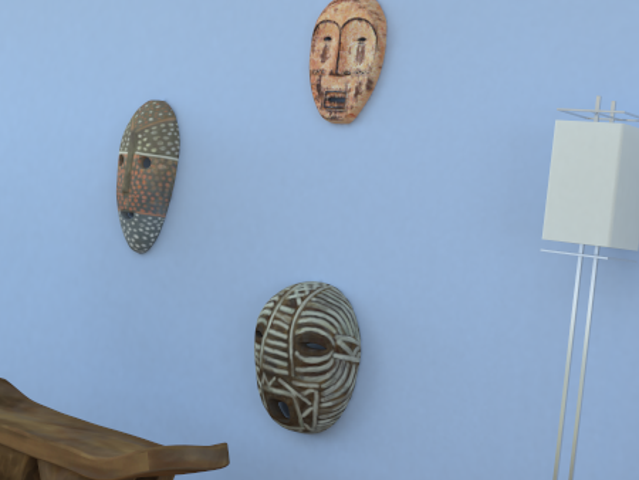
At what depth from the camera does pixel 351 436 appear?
3809 millimetres

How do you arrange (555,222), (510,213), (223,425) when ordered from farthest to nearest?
(223,425) → (510,213) → (555,222)

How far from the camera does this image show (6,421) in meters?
3.63

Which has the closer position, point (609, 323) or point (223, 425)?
point (609, 323)

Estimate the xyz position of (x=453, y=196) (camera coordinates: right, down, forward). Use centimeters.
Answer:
(38, -13, 365)

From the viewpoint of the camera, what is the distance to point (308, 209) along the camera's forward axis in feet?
13.0

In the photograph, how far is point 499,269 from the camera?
3.56 m

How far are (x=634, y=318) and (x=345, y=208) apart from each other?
3.12 ft

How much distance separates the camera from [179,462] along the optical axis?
3.27m

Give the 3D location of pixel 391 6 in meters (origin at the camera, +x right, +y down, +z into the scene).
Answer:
(0.22, -0.71, 3.81)

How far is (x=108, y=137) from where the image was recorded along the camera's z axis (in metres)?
4.49

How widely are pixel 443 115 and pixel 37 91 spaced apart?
1793 mm

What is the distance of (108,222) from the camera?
4.47 m

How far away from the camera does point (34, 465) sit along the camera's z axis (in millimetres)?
3592

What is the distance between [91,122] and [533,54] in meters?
1.75

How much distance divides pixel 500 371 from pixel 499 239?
362mm

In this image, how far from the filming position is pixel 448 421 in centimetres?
362

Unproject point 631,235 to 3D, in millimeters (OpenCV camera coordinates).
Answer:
(766, -15, 3200)

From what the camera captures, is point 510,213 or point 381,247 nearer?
point 510,213

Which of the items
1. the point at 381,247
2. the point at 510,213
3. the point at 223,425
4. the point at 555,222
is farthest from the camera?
the point at 223,425

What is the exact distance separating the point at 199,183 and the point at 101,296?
0.59 m

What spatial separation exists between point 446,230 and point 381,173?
0.28 meters
